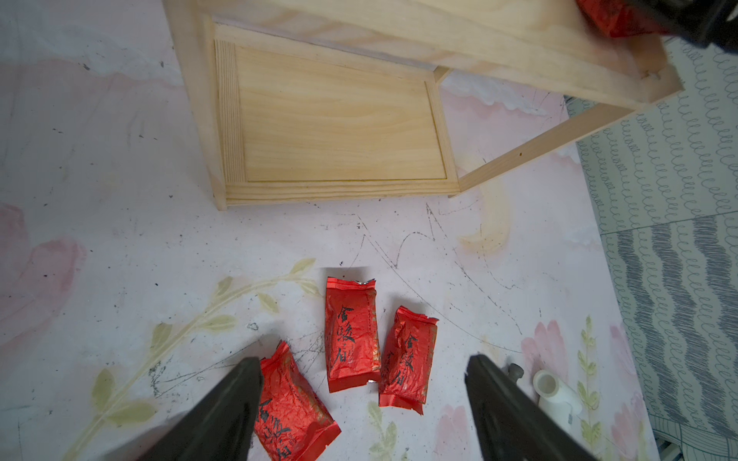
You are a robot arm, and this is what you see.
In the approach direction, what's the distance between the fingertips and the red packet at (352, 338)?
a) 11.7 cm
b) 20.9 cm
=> a
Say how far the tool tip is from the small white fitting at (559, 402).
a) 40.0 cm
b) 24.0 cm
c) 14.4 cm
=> a
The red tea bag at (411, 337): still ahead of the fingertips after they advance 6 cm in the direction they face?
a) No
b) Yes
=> b
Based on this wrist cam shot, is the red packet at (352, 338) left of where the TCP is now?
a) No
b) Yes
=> b
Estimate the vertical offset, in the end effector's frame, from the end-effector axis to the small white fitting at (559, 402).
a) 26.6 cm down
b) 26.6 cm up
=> a
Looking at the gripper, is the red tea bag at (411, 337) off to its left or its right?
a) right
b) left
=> a
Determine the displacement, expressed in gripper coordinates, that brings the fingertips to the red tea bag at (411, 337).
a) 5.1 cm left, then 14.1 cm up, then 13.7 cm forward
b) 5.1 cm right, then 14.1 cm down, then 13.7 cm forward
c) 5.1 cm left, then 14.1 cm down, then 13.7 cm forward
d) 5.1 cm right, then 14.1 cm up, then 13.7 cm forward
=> b
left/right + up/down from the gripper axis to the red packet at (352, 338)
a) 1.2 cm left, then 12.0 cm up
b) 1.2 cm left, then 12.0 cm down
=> b
